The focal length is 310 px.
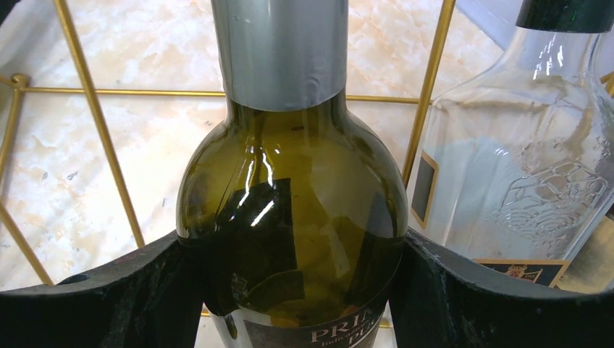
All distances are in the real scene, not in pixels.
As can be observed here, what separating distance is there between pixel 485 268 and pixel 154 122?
296 mm

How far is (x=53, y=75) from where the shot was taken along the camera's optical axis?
305mm

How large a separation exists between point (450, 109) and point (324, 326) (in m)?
0.11

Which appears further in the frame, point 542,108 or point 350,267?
point 542,108

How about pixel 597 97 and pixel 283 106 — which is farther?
pixel 597 97

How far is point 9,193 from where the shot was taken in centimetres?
28.5

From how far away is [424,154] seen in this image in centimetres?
16.6

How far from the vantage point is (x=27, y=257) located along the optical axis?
0.23 meters

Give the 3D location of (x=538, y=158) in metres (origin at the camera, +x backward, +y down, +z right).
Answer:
(-0.119, -0.007, 0.089)

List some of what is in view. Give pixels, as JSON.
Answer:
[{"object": "clear glass bottle", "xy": [520, 181]}]

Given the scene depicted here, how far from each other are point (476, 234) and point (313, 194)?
4.00 inches

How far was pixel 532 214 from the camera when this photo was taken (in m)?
0.13

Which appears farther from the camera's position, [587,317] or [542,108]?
[542,108]

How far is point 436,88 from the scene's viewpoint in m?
0.30

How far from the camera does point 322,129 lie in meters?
0.07

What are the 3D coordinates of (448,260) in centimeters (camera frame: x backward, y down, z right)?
(-8.9, 2.4, 4.0)

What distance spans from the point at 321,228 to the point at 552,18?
113 millimetres

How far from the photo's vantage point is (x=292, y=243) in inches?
2.88
